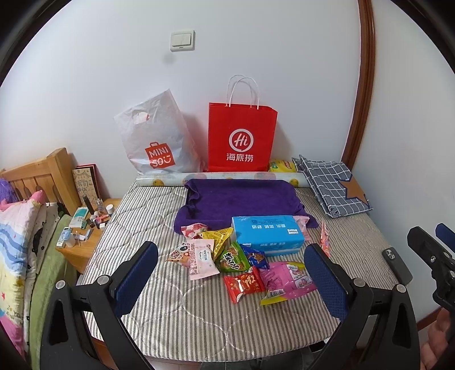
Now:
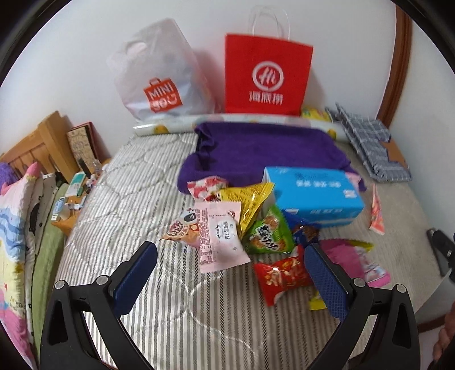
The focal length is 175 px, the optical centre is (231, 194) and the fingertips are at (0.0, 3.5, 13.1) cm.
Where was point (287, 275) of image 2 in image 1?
[244, 284]
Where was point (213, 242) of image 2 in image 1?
[198, 262]
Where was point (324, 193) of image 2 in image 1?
[271, 232]
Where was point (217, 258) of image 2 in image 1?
[200, 271]
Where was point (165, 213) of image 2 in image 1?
[166, 247]
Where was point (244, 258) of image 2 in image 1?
[216, 271]
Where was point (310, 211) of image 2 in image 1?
[260, 244]
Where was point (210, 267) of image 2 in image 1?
[196, 276]
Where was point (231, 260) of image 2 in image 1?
[208, 272]
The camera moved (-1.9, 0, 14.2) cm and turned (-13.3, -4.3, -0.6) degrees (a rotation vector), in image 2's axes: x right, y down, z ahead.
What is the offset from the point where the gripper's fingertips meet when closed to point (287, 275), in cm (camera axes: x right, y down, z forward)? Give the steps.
Match in image 1: (244, 284)
Lens distortion: too large to triangulate
Depth ≈ 17.9 cm
Right of the camera ≈ 6.5 cm
Down from the camera ≈ 9.4 cm
Offset = (right, down, depth) - fingertips = (6.5, 9.4, 17.9) - (0.0, 3.5, 13.1) = (6.5, 5.9, 4.8) cm
Would closing now pinch that exact spot? no
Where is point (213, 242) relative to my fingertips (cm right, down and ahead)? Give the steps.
Match in image 1: (198, 262)
Lens distortion: too large to triangulate
Depth ≈ 17.8 cm
Right of the camera = (x - centre x) * depth / focal length = (213 - 231) * 17.8 / 175 = -1.8 cm
Down from the camera = (y - centre y) * depth / focal length = (242 - 194) * 17.8 / 175 = 4.9 cm
Offset = (right, down, depth) - fingertips = (-1.8, 4.9, 17.8) - (0.0, 3.5, 13.1) = (-1.8, 1.4, 4.7) cm
Would closing now pinch that exact spot? no
